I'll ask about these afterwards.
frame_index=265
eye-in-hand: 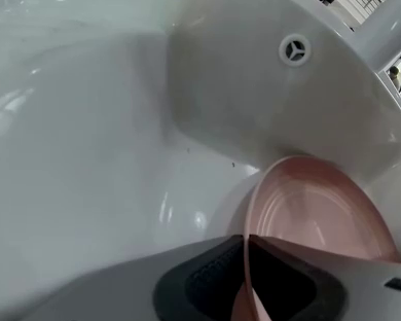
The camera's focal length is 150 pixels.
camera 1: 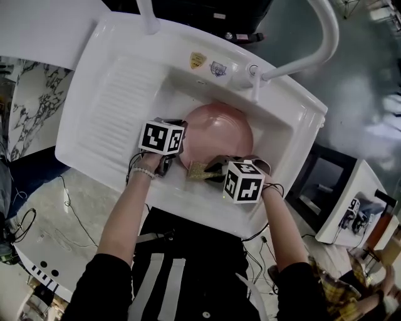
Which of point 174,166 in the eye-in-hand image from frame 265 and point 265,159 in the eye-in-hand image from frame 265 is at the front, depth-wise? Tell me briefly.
Point 174,166 in the eye-in-hand image from frame 265 is closer to the camera.
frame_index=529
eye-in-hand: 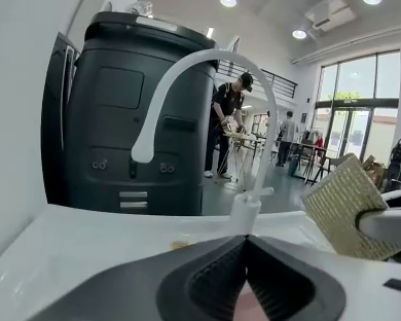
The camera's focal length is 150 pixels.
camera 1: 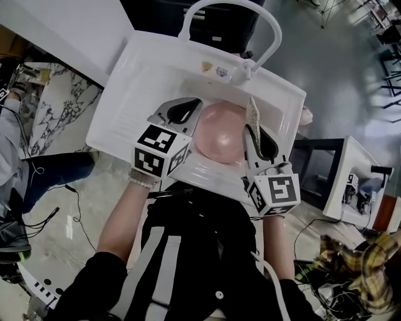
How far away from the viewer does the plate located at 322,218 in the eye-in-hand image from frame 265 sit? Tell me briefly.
I'd estimate 13.9 centimetres.
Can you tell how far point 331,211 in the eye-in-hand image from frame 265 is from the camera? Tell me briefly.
14.6 centimetres or so.
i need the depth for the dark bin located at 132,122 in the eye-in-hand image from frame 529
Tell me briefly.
About 50.1 centimetres.
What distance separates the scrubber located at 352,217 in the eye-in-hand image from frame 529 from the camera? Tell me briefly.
The depth is 9.9 centimetres.
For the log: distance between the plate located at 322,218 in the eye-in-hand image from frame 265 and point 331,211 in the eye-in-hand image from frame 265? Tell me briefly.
About 2.5 centimetres, straight-line.
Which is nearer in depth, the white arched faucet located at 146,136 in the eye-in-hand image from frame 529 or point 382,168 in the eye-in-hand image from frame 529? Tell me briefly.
The white arched faucet located at 146,136 in the eye-in-hand image from frame 529 sits closer.
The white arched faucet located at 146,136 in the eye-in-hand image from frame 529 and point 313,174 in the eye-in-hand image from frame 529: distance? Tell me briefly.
Around 335.9 centimetres, point to point.
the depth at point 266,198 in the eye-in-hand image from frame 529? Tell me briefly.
It's about 198.7 centimetres away.
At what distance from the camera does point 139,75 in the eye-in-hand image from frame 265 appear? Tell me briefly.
Approximately 8.6 centimetres.
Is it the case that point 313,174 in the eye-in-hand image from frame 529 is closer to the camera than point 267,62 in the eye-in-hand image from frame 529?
yes
